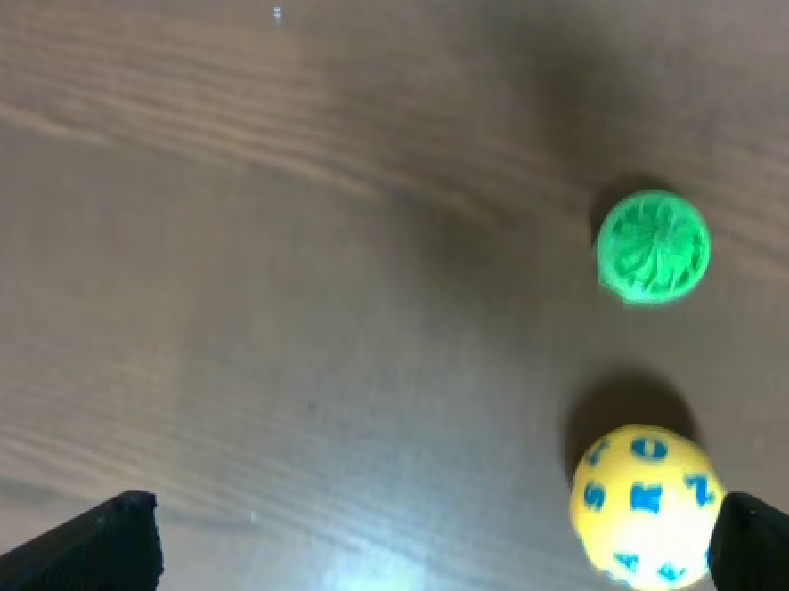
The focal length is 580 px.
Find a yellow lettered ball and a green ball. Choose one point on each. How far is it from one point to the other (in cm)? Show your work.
Yellow lettered ball: pixel (645, 481), depth ≈ 22.6 cm
Green ball: pixel (654, 239), depth ≈ 26.8 cm
Gap across the image ≈ 10.3 cm
Depth gap = 26.8 − 22.6 = 4.2 cm
Distance = √(gap across the image² + depth gap²) = √(10.3² + 4.2²) = 11.1 cm
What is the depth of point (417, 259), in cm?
30.4
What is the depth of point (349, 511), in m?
0.292
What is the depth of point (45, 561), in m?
0.070
